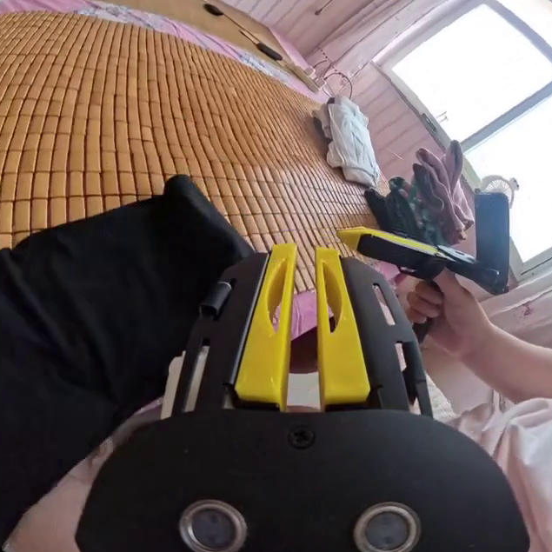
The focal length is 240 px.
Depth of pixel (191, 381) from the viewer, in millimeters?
That's 71 millimeters.

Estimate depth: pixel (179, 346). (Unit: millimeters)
About 281 millimeters from the camera.

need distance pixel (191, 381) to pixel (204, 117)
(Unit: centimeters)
Approximately 59.3 centimeters.

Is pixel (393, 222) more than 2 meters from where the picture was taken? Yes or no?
No.

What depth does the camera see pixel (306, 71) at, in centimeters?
The depth is 106.7 centimeters.

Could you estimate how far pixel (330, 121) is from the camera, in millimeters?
It's about 781 millimeters away.

